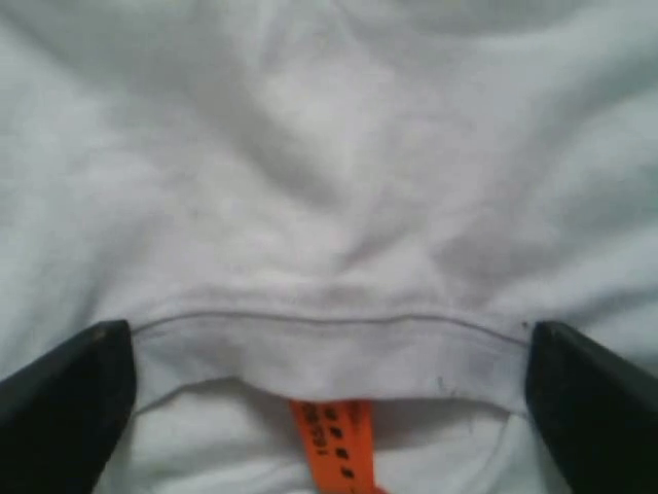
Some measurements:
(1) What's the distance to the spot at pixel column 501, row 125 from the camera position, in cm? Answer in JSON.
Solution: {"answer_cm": 11.1}
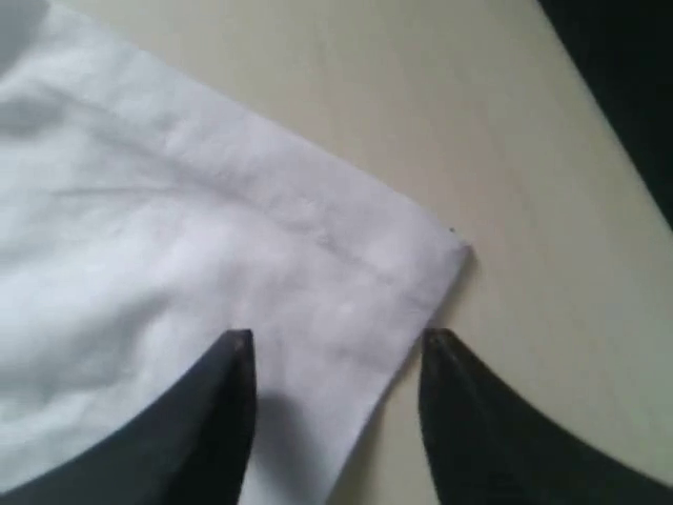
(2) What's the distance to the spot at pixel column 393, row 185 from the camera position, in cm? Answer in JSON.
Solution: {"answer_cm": 14.3}
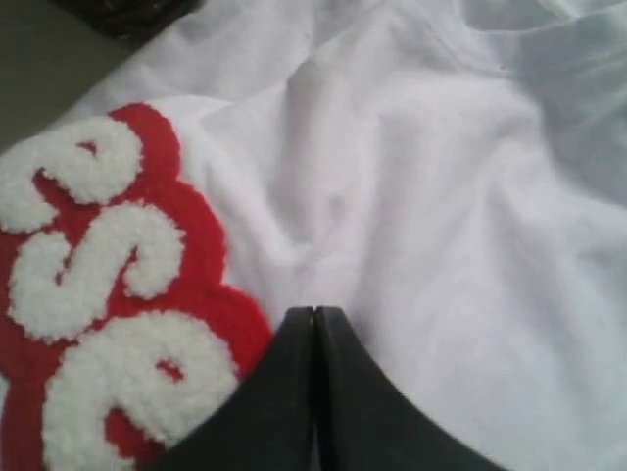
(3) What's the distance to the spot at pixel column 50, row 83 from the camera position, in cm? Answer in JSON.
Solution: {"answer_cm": 22.2}
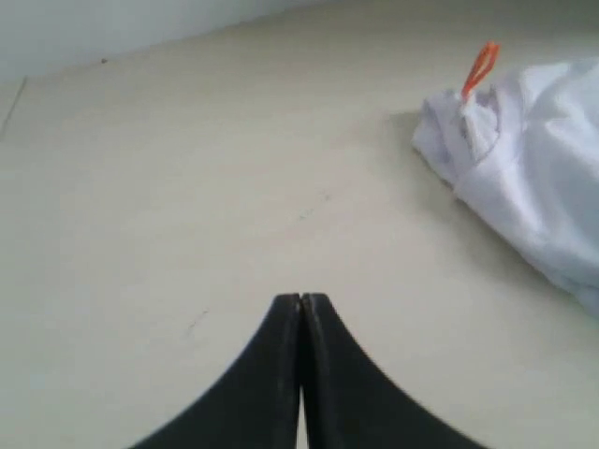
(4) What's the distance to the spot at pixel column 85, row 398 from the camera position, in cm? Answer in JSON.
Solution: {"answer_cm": 32.9}
